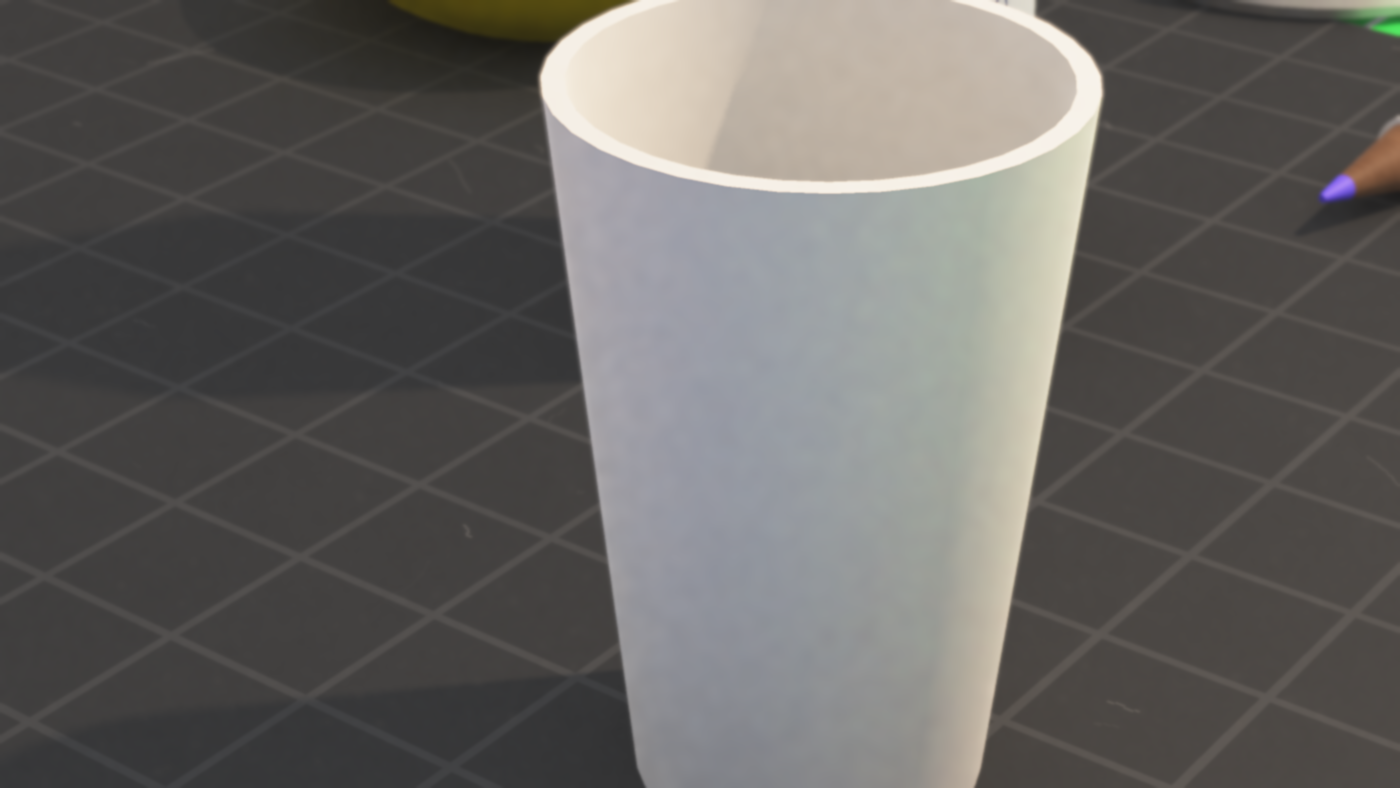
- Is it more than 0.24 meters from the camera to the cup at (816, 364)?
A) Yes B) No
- A)
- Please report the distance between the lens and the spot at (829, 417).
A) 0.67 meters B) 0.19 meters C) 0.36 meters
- C)
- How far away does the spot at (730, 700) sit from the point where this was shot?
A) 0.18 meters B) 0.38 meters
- B)
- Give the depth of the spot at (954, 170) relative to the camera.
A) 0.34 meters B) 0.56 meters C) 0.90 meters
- A)
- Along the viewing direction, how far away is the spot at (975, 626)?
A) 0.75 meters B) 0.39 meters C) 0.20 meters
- B)
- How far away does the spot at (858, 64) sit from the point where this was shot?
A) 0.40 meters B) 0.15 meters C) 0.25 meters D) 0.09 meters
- A)
